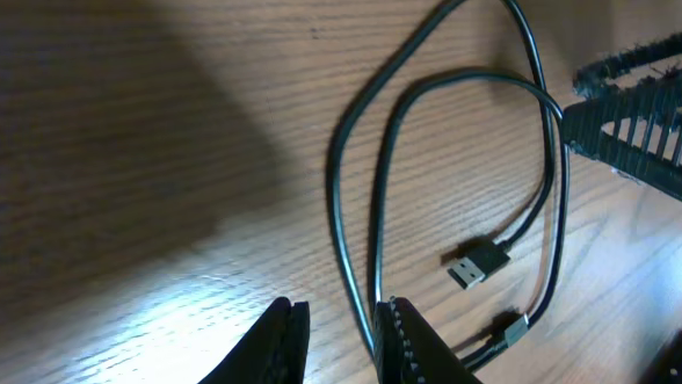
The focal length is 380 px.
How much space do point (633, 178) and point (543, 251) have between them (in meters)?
0.095

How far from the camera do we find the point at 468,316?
0.192 metres

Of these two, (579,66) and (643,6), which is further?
(643,6)

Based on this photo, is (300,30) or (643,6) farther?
(643,6)

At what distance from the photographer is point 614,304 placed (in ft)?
0.982

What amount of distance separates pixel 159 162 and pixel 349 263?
7.4 centimetres

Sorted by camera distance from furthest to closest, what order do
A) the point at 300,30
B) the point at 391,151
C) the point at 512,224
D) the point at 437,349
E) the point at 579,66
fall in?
the point at 579,66 → the point at 512,224 → the point at 391,151 → the point at 300,30 → the point at 437,349

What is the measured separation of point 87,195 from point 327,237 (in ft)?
0.248

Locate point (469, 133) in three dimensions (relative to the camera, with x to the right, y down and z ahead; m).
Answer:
(0.061, -0.028, 0.178)

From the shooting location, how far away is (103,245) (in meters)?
0.099

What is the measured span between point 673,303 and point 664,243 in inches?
3.41

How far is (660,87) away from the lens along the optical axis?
0.130m

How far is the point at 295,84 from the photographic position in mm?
125

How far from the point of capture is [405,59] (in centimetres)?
14.9

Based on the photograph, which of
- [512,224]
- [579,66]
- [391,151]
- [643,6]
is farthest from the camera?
[643,6]

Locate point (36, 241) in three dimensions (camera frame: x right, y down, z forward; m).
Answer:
(-0.074, 0.012, 0.091)

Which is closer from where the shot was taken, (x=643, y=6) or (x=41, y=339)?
(x=41, y=339)

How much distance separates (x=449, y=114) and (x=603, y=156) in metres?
0.063

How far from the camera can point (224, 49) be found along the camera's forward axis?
0.111 meters

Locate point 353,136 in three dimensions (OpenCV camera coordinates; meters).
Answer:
(0.005, -0.021, 0.141)

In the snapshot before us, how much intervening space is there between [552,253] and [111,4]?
0.830 ft

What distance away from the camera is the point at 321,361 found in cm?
14.4

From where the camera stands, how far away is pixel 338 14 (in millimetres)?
131
